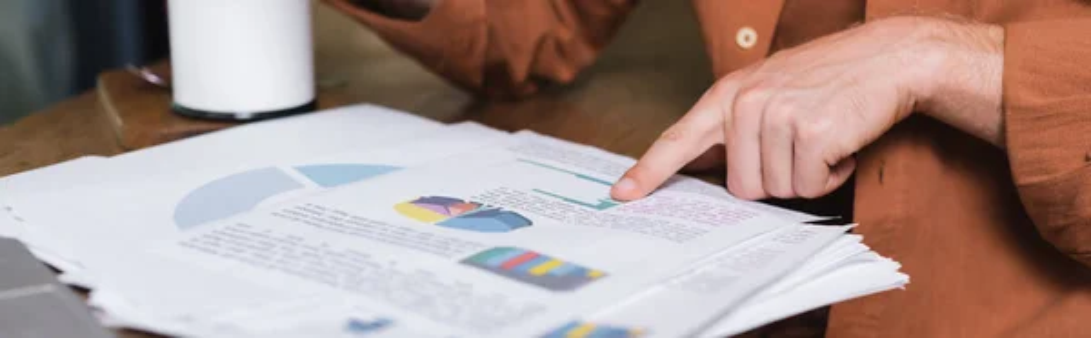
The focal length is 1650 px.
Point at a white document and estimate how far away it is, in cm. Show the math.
Pixel: (208, 197)
Edges: (26, 237), (506, 135)
Apparent size = √((506 - 26)² + (237 - 135)²) = 491 px
True size ≈ 25.5 cm
Distance from the camera = focal length × true size / apparent size = 1650 × 25.5 / 491 = 85.7 cm
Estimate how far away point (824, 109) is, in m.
0.912
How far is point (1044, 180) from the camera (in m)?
0.915
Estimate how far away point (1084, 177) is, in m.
0.909
